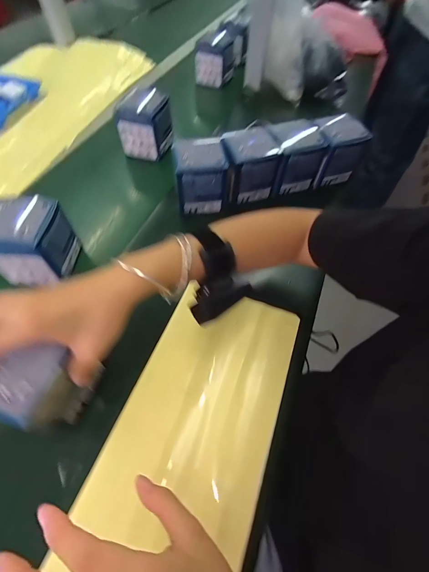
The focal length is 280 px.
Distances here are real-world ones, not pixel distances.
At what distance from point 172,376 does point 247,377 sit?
9.7 cm

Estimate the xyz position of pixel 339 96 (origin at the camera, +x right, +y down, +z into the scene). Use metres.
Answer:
(0.315, -0.479, 0.696)

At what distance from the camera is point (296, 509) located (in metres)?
0.29

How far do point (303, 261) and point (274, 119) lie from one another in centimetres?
59.2

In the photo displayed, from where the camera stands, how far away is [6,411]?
21.4 centimetres

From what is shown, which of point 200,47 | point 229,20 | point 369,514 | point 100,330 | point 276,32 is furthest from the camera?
point 229,20

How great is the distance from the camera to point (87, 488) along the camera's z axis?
0.27 meters

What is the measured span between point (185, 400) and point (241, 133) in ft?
1.39

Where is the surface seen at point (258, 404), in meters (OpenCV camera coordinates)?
(0.056, 0.151, 0.352)

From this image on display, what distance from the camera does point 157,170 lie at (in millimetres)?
560

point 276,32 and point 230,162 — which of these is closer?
point 230,162

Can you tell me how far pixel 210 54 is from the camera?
0.67 meters

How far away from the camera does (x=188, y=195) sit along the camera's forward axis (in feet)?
1.45

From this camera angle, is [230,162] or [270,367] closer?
[270,367]

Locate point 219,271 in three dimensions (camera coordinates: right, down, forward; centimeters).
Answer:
(0.5, -1.5, 28.5)

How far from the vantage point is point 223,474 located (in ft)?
1.00

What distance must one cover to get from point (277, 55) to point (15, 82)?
1.990ft

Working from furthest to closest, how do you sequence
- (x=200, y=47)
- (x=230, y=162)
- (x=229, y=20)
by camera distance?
(x=229, y=20)
(x=200, y=47)
(x=230, y=162)

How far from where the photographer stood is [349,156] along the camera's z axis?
486 millimetres

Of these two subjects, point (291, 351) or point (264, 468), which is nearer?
point (264, 468)

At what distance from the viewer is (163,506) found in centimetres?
19.4

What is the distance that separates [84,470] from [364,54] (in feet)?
4.22

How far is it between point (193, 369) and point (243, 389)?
71 mm
